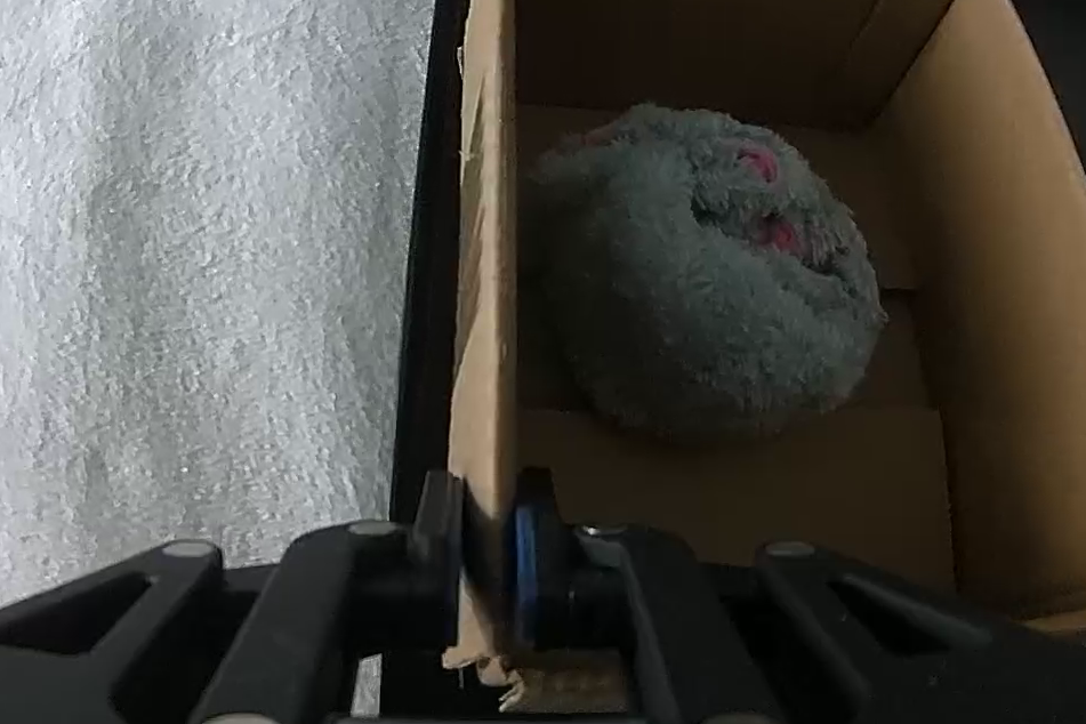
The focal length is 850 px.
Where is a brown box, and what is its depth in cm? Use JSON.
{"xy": [990, 465], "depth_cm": 19.3}
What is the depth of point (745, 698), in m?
0.06
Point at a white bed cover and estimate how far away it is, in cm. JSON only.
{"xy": [0, 135], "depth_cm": 28.7}
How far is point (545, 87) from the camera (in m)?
0.26
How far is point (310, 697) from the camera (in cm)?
6.5
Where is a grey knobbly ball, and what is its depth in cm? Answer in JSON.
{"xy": [705, 280], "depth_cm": 18.4}
